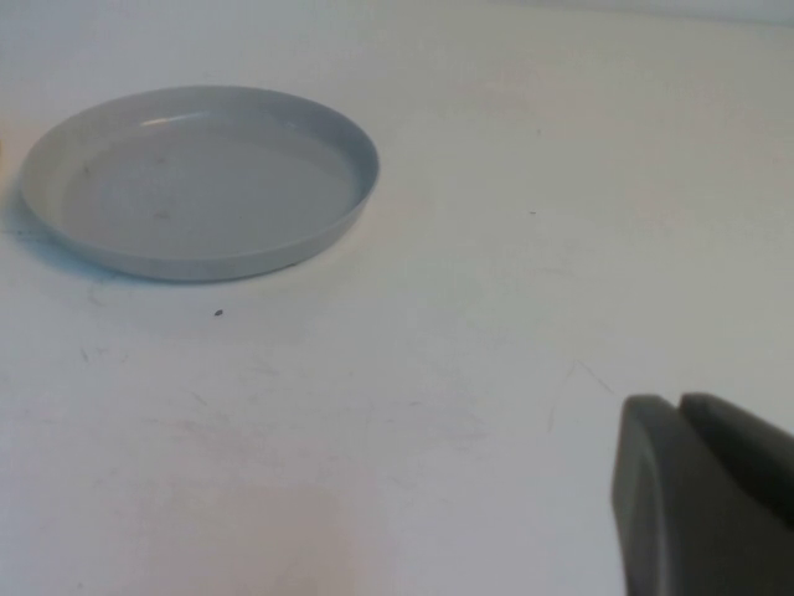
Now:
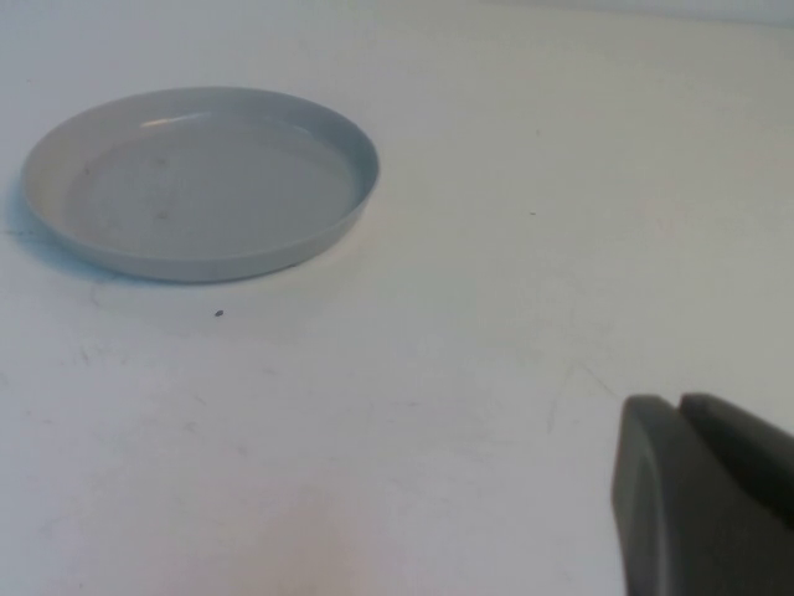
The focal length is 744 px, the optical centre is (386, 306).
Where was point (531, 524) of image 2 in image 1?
[531, 524]
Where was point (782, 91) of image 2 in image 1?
[782, 91]
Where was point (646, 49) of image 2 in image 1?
[647, 49]
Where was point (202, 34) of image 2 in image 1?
[202, 33]
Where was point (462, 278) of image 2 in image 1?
[462, 278]
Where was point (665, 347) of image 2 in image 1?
[665, 346]
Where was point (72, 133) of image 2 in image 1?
[72, 132]
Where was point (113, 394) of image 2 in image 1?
[112, 393]
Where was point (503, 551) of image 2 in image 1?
[502, 551]
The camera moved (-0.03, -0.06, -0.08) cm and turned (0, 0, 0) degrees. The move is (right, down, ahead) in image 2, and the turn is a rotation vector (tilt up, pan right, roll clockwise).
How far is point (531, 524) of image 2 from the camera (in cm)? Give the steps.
Match in image 1: (531, 524)
Lens distortion: small
Without the rotation = (531, 524) rotated by (0, 0, 0) degrees = (531, 524)
Shift in x = 531 - 531 = 0 px, too small to triangulate
Depth by eye ≈ 28.1 cm
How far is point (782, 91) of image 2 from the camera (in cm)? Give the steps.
Match in image 1: (782, 91)
Lens distortion: small
Without the rotation = (782, 91) rotated by (0, 0, 0) degrees = (782, 91)
Shift in x = 782 - 782 = 0 px, too small to triangulate
Depth by eye ≈ 65.0 cm
